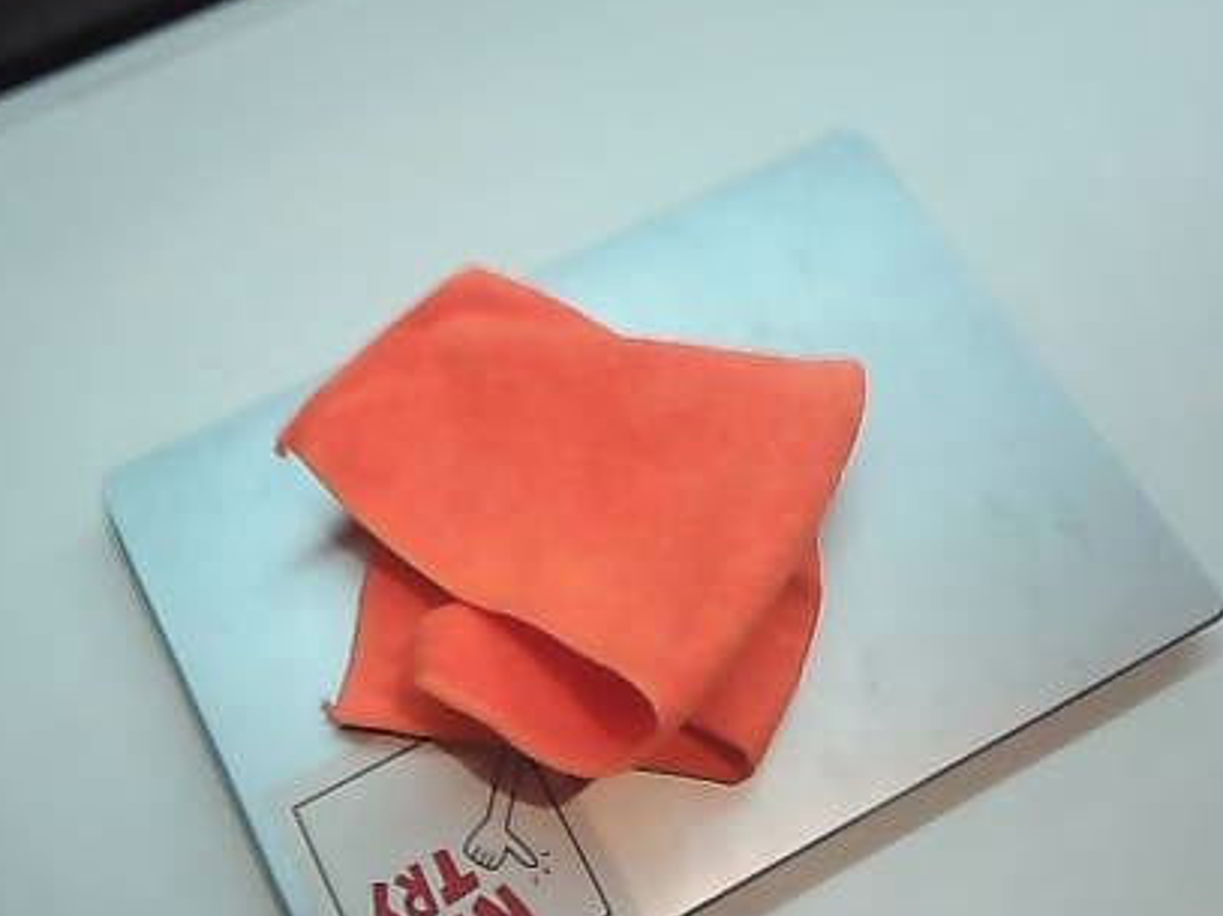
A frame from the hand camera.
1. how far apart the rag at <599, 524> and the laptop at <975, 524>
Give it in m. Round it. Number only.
0.14
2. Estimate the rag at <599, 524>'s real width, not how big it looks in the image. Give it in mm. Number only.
176
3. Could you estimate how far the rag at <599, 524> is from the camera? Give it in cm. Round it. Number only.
44
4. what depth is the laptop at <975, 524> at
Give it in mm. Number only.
479
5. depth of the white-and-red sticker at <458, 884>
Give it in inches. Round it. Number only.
17
